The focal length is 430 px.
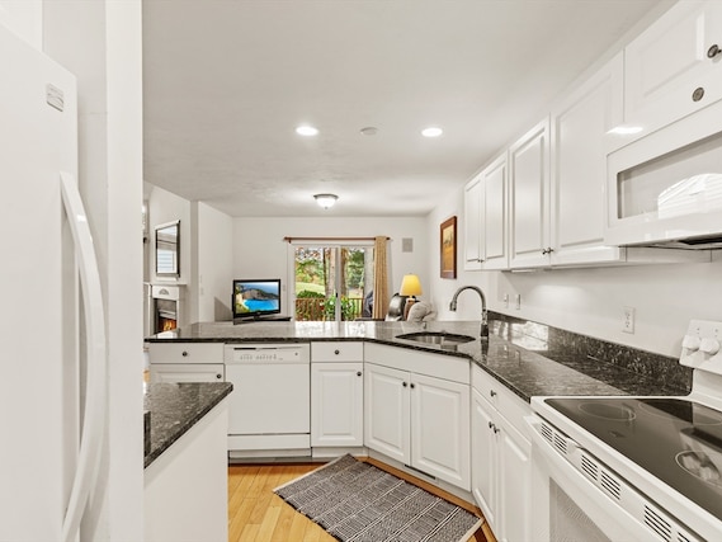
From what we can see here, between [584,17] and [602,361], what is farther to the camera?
[602,361]

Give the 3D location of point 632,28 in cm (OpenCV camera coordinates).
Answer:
(114, -101, 178)

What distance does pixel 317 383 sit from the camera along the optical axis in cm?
302

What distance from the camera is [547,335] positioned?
2622 mm

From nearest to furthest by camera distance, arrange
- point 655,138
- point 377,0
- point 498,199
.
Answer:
point 655,138, point 377,0, point 498,199

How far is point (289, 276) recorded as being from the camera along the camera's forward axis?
7.49m

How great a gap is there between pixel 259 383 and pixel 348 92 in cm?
201

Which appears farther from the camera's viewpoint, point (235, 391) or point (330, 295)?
point (330, 295)

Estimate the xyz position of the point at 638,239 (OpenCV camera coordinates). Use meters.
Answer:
(0.83, -0.09, 1.27)

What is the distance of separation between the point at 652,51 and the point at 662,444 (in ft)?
3.69

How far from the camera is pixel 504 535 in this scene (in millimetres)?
1848

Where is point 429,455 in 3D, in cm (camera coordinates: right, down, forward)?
(41, 110, 256)

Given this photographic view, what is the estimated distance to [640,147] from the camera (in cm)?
129

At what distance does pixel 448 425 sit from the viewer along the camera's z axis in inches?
96.0

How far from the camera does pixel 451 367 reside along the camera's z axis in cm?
240

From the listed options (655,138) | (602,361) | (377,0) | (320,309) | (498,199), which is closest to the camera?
(655,138)

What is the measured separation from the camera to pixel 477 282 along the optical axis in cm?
431

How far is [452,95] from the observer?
2.45 metres

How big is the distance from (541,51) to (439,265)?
4.30 m

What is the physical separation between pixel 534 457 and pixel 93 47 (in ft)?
5.24

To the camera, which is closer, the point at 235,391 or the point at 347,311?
the point at 235,391

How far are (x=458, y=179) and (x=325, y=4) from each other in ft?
10.3

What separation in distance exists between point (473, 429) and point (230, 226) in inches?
234
